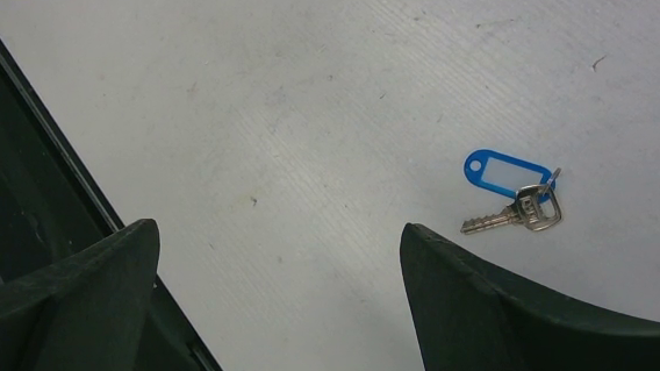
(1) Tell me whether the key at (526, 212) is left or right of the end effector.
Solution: Right, that's it.
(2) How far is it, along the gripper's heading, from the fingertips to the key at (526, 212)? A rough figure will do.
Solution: Around 7 cm to go.
